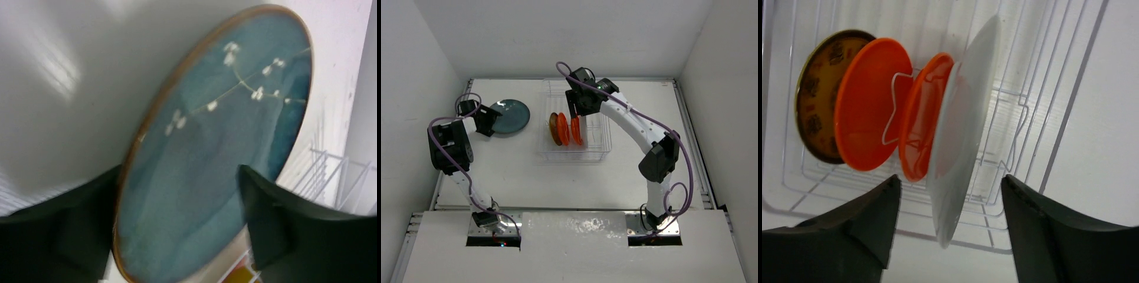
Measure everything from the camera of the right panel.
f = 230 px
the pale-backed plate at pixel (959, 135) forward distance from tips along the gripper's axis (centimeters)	2
